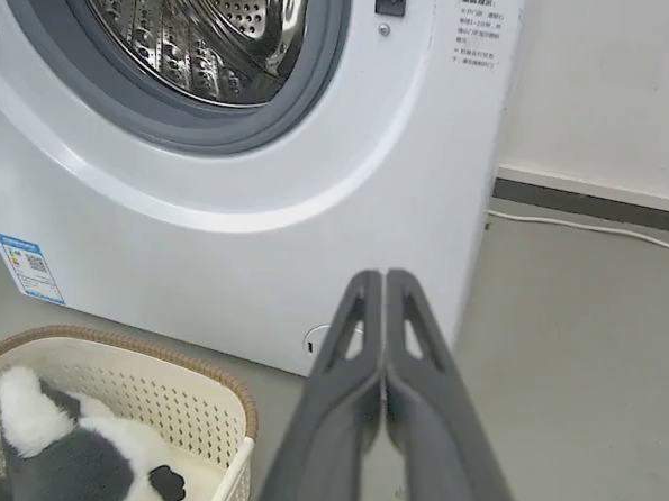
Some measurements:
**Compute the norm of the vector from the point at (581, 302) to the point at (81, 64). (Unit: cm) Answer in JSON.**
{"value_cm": 73.2}

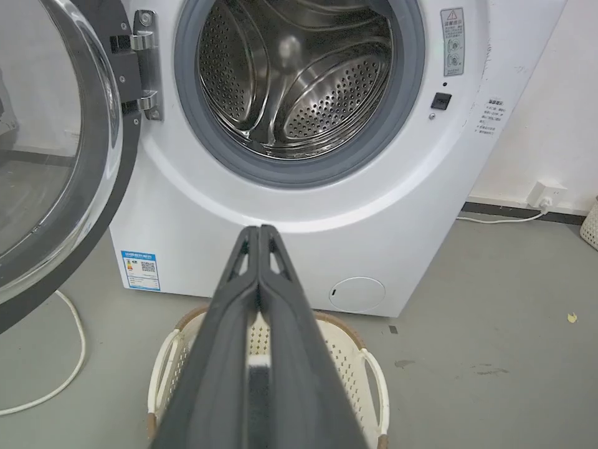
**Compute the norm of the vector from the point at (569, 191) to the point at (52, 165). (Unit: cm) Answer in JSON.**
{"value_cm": 149.8}

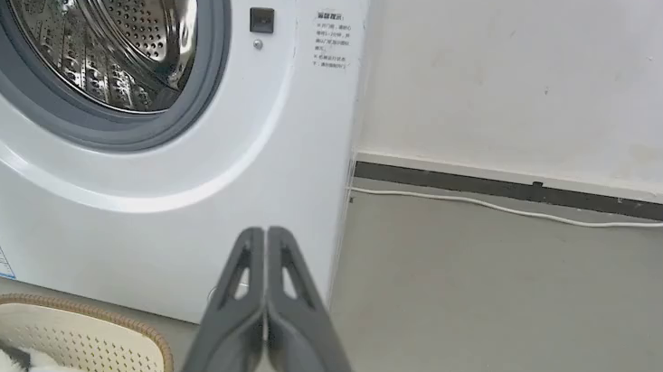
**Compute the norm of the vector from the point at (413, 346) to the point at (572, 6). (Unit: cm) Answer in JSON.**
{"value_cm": 63.4}

